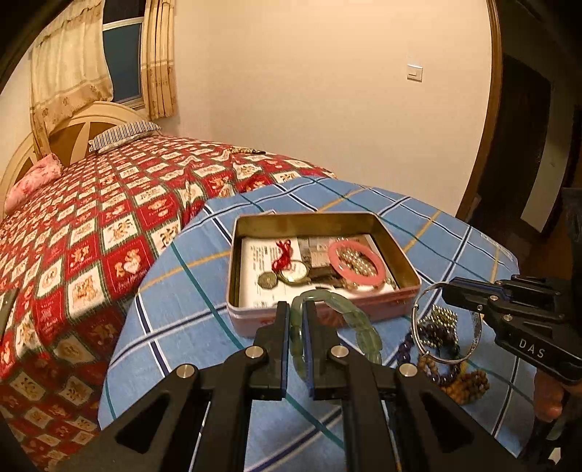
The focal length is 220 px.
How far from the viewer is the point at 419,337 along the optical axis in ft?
0.66

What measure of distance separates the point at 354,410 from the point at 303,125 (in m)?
1.68

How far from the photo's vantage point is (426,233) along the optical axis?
34.6 cm

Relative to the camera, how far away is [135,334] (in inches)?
7.10

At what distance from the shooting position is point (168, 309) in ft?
0.70

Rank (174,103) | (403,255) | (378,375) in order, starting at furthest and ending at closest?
1. (174,103)
2. (403,255)
3. (378,375)

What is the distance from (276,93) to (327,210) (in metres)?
1.53

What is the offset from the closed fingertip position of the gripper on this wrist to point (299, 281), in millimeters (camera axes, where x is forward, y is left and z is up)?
(127, -7, -2)

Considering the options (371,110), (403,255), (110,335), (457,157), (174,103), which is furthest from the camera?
(174,103)

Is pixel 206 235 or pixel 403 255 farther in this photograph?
pixel 206 235

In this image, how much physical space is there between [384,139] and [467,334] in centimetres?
125.9

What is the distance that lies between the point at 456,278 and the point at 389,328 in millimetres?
95

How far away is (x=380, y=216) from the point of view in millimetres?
378

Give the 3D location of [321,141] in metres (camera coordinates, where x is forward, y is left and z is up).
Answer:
(1.417, -0.194, 0.761)

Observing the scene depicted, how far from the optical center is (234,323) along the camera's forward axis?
0.20 m

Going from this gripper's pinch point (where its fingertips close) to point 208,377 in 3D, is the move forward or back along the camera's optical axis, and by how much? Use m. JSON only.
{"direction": "back", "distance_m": 0.066}

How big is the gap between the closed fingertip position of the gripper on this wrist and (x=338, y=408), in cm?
10.9

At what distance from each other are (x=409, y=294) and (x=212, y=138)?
101.14 inches

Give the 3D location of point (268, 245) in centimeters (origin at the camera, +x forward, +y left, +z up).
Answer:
(31.1, 3.5, 0.7)

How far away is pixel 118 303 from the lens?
0.862 feet

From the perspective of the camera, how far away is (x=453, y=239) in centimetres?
33.5

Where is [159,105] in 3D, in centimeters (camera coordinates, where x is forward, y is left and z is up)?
(146.4, 122.6, 133.2)

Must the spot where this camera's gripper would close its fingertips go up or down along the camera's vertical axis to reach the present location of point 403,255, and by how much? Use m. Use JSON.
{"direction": "up", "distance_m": 0.029}

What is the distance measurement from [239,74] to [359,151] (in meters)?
1.30

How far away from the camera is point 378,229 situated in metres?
0.30

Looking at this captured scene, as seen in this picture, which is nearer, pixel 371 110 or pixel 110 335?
pixel 110 335

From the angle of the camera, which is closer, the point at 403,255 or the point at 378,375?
the point at 378,375
